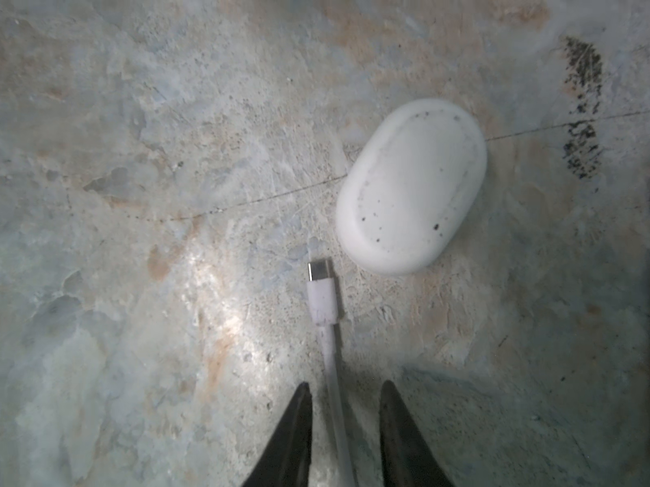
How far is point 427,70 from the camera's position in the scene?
113 millimetres

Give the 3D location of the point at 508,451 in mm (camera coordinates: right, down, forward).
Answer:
(69, 73, 100)

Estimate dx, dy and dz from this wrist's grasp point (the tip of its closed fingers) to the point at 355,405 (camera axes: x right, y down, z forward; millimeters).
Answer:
(6, 9, 11)

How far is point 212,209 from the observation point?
11.6 cm

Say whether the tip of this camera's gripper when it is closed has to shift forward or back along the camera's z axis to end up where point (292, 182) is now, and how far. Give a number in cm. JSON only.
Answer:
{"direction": "forward", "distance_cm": 1.9}

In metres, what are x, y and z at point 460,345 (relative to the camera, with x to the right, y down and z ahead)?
(0.053, 0.037, 0.104)

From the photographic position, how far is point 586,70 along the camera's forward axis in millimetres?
108

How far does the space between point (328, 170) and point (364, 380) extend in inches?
3.13

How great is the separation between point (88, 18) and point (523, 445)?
245 mm

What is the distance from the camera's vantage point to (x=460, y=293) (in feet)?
0.35

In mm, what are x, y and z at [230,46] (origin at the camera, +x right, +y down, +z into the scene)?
(-41, -80, 120)

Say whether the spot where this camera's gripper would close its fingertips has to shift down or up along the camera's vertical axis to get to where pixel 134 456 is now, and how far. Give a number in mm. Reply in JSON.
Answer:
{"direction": "down", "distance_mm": 27}

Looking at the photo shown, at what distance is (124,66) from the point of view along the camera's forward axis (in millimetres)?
123

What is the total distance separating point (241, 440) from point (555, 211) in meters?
0.15

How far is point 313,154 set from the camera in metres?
0.11

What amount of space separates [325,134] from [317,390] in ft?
0.32

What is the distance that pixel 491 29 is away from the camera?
0.11m

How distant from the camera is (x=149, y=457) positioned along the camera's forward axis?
111mm

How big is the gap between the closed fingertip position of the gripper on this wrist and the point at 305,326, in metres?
0.03

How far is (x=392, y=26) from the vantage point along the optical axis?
0.12 meters

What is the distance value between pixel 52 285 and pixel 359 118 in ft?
0.47

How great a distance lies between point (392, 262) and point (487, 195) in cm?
5.6
